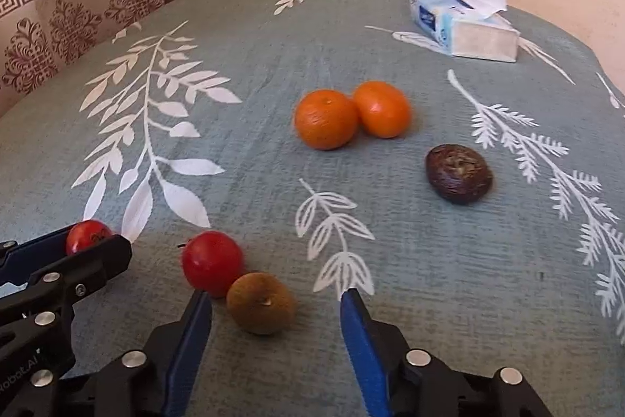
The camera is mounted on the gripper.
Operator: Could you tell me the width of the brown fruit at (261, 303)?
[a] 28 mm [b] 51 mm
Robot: [a]
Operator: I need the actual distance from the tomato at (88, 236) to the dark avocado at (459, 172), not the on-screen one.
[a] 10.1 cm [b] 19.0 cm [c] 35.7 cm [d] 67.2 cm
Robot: [b]
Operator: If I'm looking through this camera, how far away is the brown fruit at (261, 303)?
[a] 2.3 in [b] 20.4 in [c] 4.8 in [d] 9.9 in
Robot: [c]
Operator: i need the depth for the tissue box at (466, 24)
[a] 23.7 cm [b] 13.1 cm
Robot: [a]
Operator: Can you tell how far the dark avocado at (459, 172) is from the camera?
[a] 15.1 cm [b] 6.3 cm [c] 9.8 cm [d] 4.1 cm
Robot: [a]
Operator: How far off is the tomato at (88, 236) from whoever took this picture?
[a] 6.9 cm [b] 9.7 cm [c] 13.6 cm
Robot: [c]
